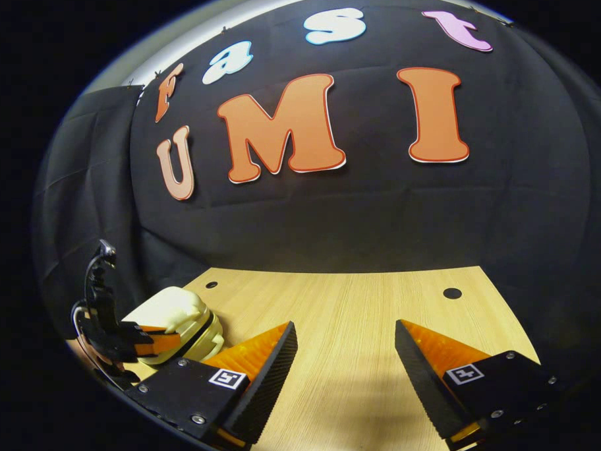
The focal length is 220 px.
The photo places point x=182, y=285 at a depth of 77.8 cm.
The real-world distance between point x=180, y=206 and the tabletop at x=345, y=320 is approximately 72.7 cm.
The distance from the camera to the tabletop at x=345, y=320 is 44.2 cm.
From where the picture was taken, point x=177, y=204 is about 73.6 cm away.
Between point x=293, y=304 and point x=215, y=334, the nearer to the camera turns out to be point x=215, y=334.
